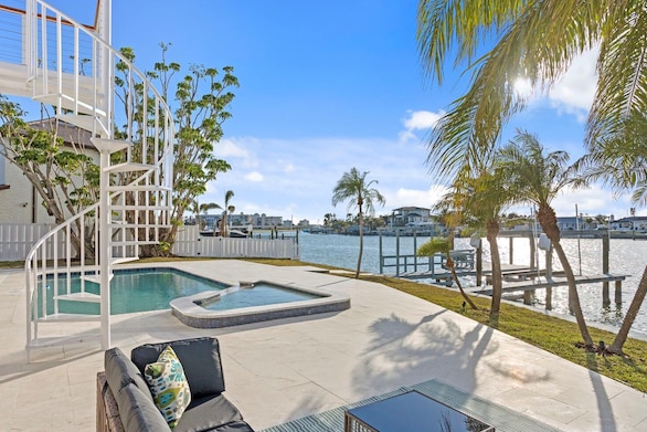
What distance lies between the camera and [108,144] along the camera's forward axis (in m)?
4.35

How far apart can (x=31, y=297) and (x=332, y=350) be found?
3812mm

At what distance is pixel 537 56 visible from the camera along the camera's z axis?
3497mm

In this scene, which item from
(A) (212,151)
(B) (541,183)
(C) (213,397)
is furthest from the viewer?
(A) (212,151)

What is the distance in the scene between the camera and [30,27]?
15.0ft

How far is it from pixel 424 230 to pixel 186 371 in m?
18.9

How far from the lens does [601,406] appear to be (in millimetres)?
3433

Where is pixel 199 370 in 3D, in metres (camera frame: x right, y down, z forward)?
(-0.86, 1.06, 2.67)

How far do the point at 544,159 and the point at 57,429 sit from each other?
706cm

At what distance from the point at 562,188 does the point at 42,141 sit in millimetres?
14335

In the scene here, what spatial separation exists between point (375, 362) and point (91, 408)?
280 cm

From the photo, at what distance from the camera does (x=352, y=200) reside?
1358 centimetres

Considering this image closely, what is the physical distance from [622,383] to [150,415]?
4539 millimetres

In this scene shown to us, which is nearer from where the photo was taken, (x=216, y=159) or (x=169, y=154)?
(x=169, y=154)

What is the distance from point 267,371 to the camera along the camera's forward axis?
13.4 feet

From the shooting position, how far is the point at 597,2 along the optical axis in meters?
3.10

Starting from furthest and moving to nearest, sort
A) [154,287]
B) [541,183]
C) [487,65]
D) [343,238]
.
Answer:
[343,238] > [154,287] > [541,183] > [487,65]

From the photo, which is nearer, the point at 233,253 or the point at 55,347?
the point at 55,347

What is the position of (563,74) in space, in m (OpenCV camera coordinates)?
(2.29, -1.34, 3.82)

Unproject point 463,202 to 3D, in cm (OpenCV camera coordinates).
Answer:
(294, -27, 836)

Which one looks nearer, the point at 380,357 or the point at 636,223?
the point at 380,357

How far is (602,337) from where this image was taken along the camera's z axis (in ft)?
19.6

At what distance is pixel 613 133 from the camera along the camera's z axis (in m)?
4.92
